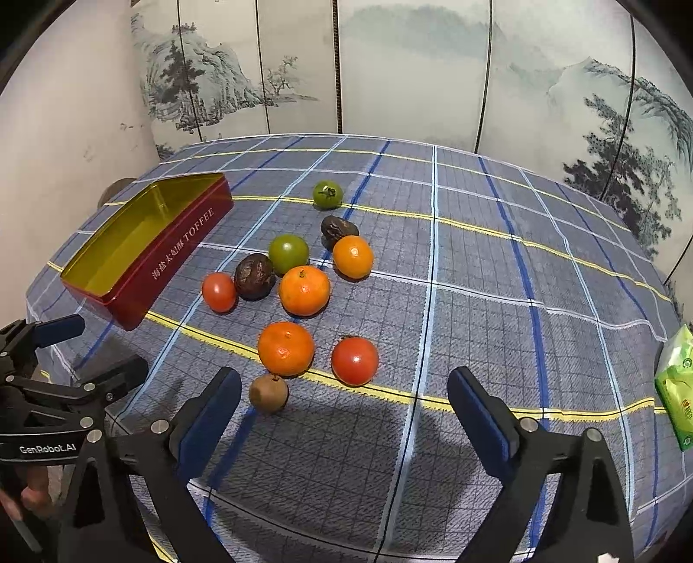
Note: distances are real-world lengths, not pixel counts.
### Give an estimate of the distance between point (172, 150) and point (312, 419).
Roughly 1937 millimetres

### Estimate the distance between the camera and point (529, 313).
Roughly 205 millimetres

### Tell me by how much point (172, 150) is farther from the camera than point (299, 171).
Roughly 918 millimetres

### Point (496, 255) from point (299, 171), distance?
Roughly 331 millimetres

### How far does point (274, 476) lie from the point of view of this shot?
Roughly 132 millimetres

